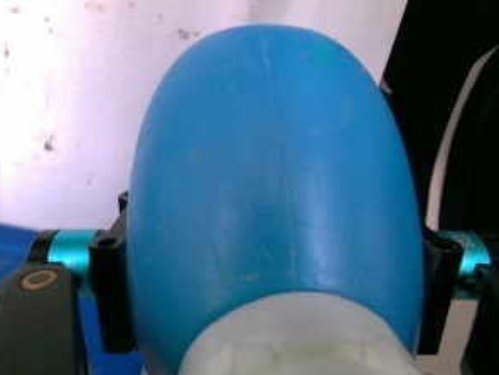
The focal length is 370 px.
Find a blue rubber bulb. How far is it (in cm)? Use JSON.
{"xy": [273, 206], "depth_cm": 7.0}
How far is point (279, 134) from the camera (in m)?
0.074
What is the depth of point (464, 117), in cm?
38.7
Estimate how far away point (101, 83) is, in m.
0.288
